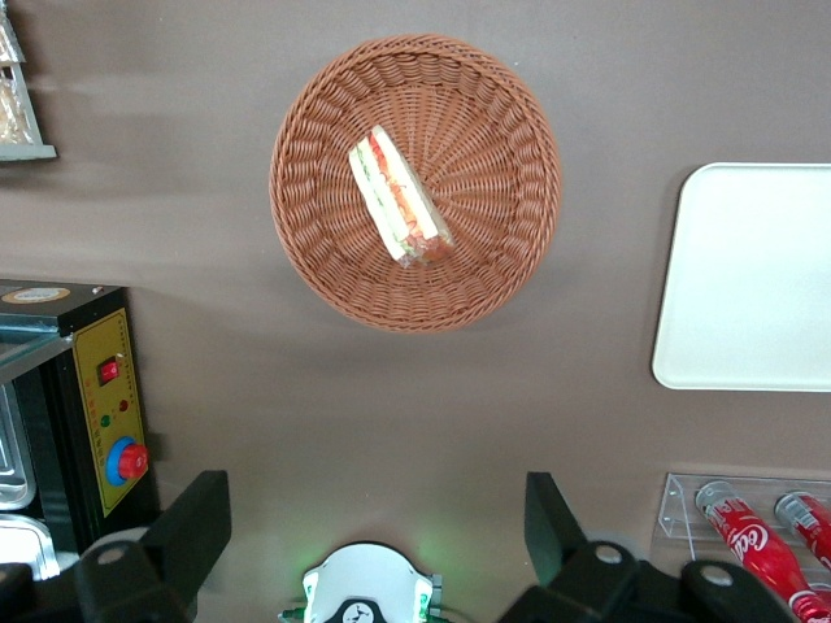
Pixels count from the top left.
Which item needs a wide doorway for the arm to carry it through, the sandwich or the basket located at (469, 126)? the basket
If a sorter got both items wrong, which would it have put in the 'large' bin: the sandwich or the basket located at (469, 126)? the sandwich
